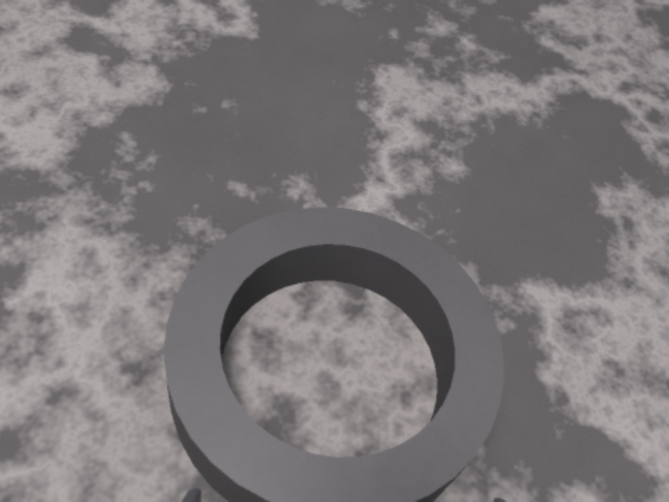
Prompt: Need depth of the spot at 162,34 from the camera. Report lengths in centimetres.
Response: roughly 33.3 centimetres

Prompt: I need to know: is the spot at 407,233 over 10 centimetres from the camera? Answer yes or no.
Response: yes

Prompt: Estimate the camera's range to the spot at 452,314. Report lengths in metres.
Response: roughly 0.236 metres

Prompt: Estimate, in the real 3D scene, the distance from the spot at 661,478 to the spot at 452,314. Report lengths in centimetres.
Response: roughly 9.4 centimetres

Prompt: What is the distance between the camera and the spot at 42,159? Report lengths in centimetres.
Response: roughly 28.1 centimetres

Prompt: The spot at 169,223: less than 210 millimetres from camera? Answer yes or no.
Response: no

